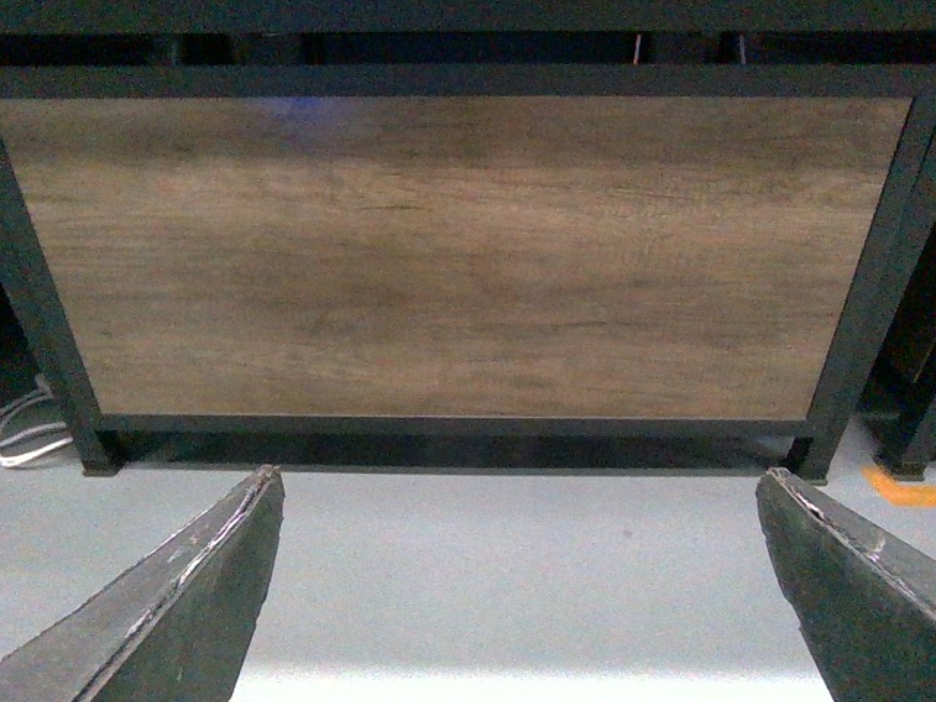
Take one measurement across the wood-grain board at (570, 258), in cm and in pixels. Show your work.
True span ≈ 92.4 cm
Opposite edges: (47, 258), (857, 258)
Span in pixels = 857 - 47 = 810 px
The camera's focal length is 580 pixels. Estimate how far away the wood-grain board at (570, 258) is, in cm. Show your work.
Depth = focal length * true span / span in pixels = 580 * 92.4 / 810 = 66.2 cm
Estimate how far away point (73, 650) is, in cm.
6.2
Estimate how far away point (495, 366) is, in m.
0.733
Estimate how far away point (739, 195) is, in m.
0.612
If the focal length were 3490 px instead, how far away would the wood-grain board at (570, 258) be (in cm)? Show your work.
Depth = focal length * true span / span in pixels = 3490 * 92.4 / 810 = 398.1 cm
